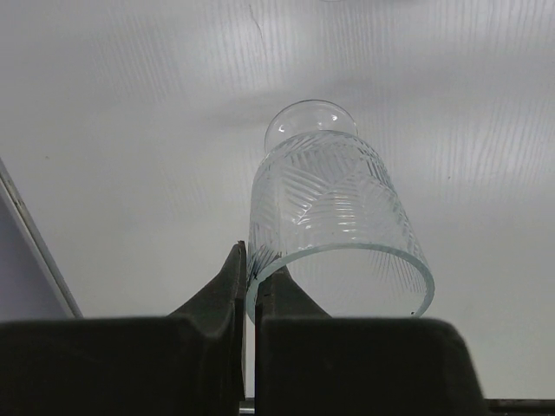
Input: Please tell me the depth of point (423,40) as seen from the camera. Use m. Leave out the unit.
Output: 0.237
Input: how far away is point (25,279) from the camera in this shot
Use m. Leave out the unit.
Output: 0.382
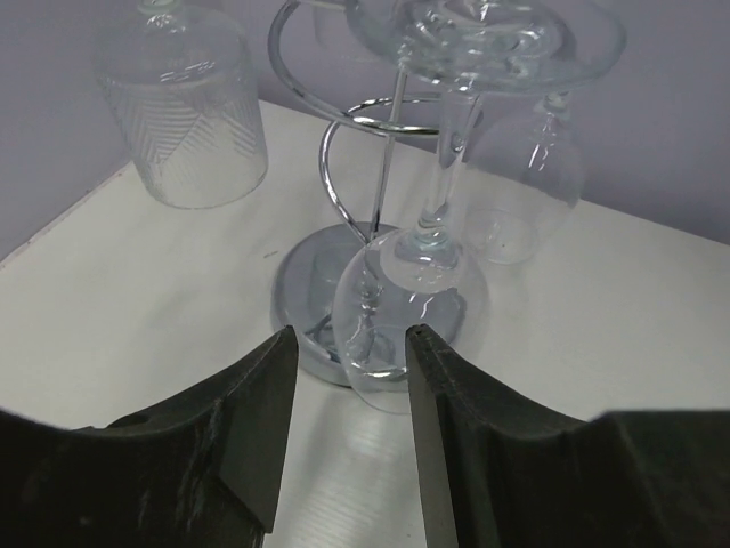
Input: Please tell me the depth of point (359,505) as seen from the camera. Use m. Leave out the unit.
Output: 0.256
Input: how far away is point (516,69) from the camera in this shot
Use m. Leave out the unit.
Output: 0.105
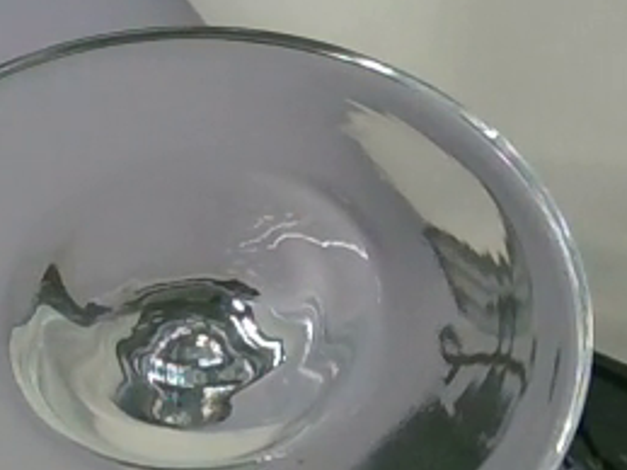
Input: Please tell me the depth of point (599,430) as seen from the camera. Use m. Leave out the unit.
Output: 0.538
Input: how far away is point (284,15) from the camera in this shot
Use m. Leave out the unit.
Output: 0.540
